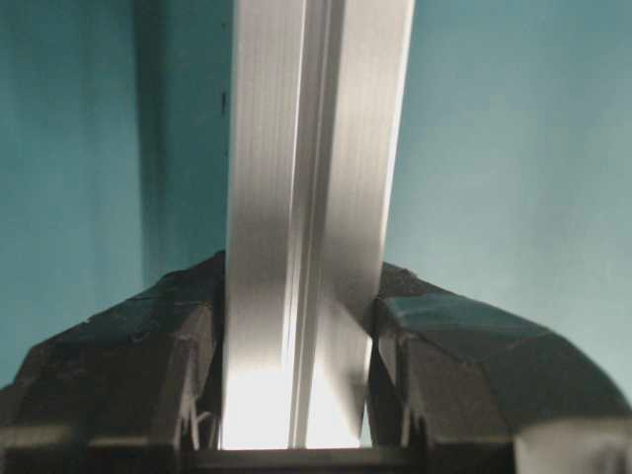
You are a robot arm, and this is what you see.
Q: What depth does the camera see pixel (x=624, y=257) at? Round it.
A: 0.22 meters
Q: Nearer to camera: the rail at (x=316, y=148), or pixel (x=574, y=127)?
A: The rail at (x=316, y=148)
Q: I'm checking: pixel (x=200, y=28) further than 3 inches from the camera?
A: Yes
